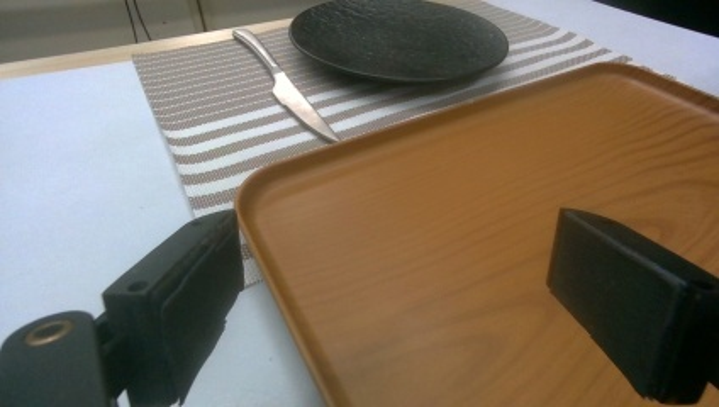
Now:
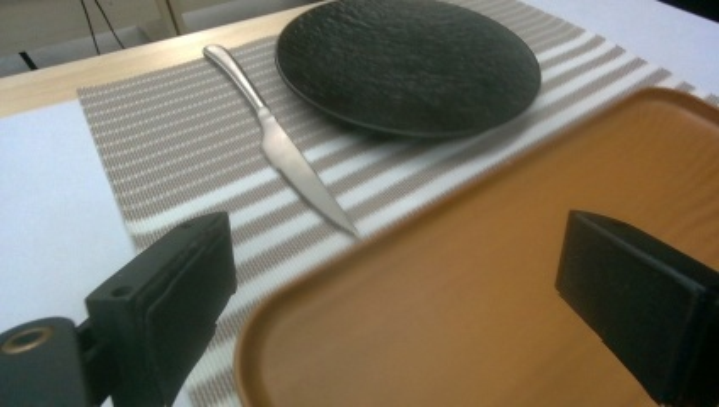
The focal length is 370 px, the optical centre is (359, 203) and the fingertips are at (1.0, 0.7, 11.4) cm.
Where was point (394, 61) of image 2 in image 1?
[388, 42]
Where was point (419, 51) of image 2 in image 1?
[410, 36]
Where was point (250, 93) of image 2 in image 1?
[267, 59]
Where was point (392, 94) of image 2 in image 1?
[383, 62]
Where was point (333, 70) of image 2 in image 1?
[336, 45]
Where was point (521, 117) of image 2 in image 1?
[493, 81]
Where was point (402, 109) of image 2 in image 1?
[390, 69]
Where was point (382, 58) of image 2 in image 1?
[378, 40]
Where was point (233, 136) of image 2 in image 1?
[251, 86]
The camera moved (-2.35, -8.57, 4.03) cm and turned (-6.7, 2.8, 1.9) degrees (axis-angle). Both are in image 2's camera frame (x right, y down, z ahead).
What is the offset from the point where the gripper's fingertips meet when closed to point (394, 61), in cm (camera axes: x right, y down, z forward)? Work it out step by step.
In image 1: (388, 42)
Lens distortion: small
Without the rotation = (388, 42) rotated by (6.7, -2.8, -1.9) degrees = (365, -13)
Parallax in y = -13 - 61 = -74 px
Pixels from centre = -13 - 203 = -216 px
Depth = (focal length * move down - pixels from centre * move ahead) / parallax = (370 * (-8.57) - (-216) * 4.03) / (-74) = (-3170.9 - (-870.48)) / (-74) = -2300.42 / (-74) = 31.1 cm
Right of the camera = (x - centre x) * depth / focal length = (394 - 359) * 31.1 / 370 = 2.9 cm
Down from the camera = (y - centre y) * depth / focal length = (61 - 203) * 31.1 / 370 = -11.9 cm
From the fingertips = (right, down, depth) - fingertips = (2.9, -11.9, 31.1) - (1.0, 0.7, 11.4) = (1.9, -12.6, 19.7) cm
Between the fingers? no
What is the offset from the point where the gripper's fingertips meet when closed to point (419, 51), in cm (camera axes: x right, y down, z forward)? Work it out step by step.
In image 1: (410, 36)
Lens distortion: small
Without the rotation = (410, 36) rotated by (6.7, -2.8, -1.9) degrees = (388, -20)
Parallax in y = -20 - 51 = -71 px
Pixels from centre = -20 - 203 = -223 px
Depth = (focal length * move down - pixels from centre * move ahead) / parallax = (370 * (-8.57) - (-223) * 4.03) / (-71) = (-3170.9 - (-898.69)) / (-71) = -2272.21 / (-71) = 32.0 cm
Right of the camera ~ 5.2 cm
Down from the camera ~ -13.3 cm
From the fingertips = (right, down, depth) - fingertips = (5.2, -13.3, 32.0) - (1.0, 0.7, 11.4) = (4.2, -14.0, 20.6) cm
Between the fingers? no
